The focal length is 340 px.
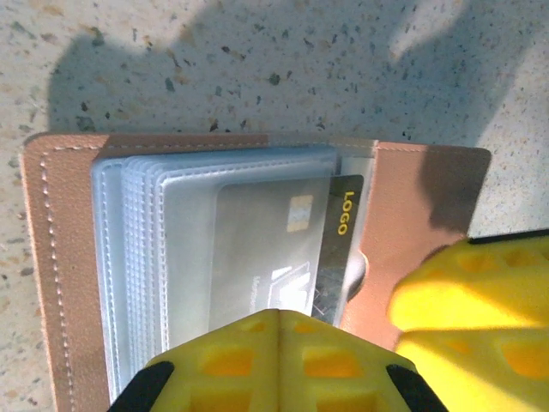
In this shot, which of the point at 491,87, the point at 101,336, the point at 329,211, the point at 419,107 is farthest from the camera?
the point at 491,87

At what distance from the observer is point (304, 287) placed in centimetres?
11.1

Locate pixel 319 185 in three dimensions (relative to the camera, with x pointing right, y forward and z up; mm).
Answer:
(13, 100, 6)

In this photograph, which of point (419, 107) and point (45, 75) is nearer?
point (45, 75)

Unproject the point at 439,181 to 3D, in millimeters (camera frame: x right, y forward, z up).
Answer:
(75, 151, 11)

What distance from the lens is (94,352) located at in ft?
0.283

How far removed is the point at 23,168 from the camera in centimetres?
6.6

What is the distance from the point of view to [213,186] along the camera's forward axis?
7.8cm

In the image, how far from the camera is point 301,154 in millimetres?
95

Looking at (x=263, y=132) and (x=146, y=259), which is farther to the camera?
(x=263, y=132)

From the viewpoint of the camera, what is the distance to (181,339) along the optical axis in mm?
87

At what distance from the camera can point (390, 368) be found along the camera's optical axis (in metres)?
0.061

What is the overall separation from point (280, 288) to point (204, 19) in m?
0.077

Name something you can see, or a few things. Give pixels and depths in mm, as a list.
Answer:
- credit card (337, 249): 116 mm

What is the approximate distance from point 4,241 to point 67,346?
0.031m

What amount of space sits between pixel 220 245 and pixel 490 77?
0.169m

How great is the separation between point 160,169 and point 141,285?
0.094 ft

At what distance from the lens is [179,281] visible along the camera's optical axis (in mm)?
81
